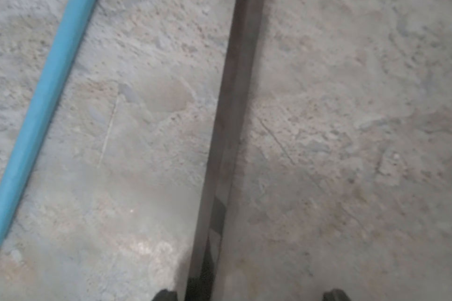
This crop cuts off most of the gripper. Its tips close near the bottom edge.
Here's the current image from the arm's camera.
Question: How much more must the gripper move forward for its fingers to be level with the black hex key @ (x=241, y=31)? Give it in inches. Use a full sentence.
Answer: In the gripper's forward direction, the gap from the tips to the black hex key @ (x=241, y=31) measures 1.3 inches.

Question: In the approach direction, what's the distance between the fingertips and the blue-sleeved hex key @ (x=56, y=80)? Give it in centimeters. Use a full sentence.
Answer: The remaining forward travel before the fingers are even with the blue-sleeved hex key @ (x=56, y=80) is 3.2 centimeters.

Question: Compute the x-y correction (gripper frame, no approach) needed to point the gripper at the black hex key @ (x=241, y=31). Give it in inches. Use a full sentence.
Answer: In the gripper frame, pointing the fingers straight at the black hex key @ (x=241, y=31) calls for a shift of 0.1 inches left and 2.7 inches up.

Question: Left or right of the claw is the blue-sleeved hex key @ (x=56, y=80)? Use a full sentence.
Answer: Aligning the TCP with the blue-sleeved hex key @ (x=56, y=80) requires a shift to the left.

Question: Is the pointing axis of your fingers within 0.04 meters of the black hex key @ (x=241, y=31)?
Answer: no

